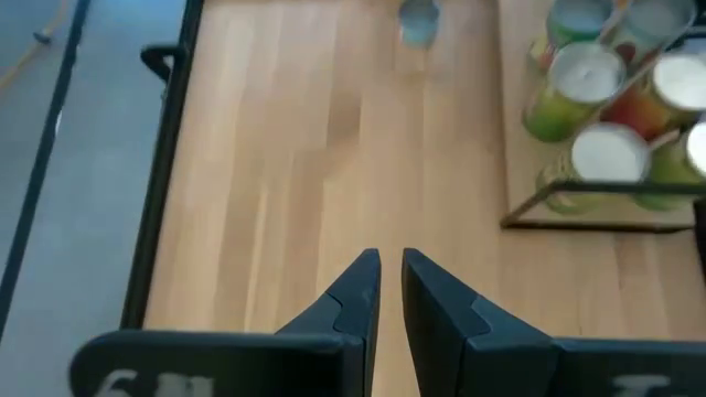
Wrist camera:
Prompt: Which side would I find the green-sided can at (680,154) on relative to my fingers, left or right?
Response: right

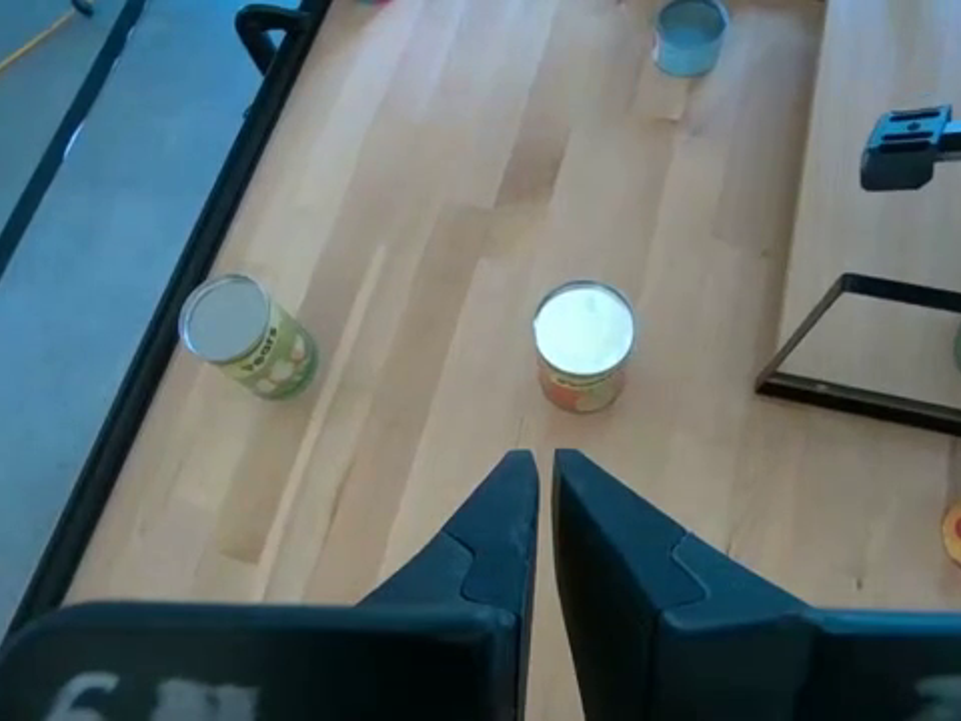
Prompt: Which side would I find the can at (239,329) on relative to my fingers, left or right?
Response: left

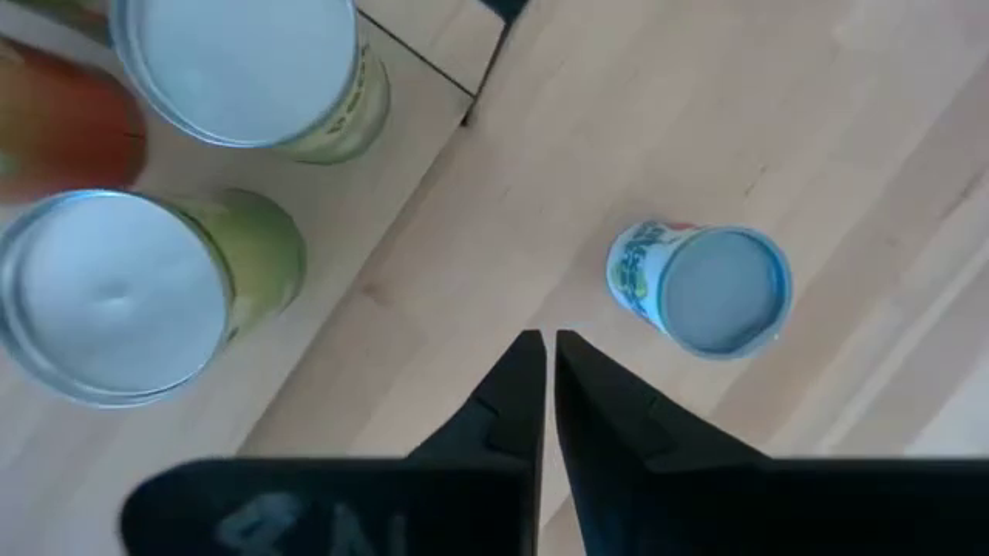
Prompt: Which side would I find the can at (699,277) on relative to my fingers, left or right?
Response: right

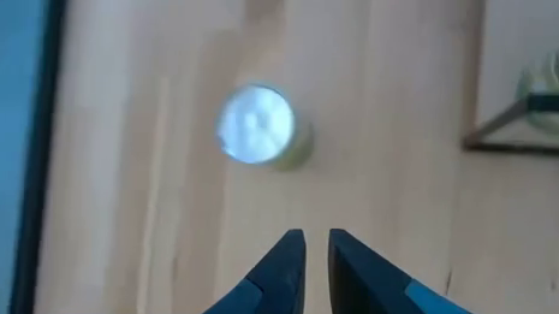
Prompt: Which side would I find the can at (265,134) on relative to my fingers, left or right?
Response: left

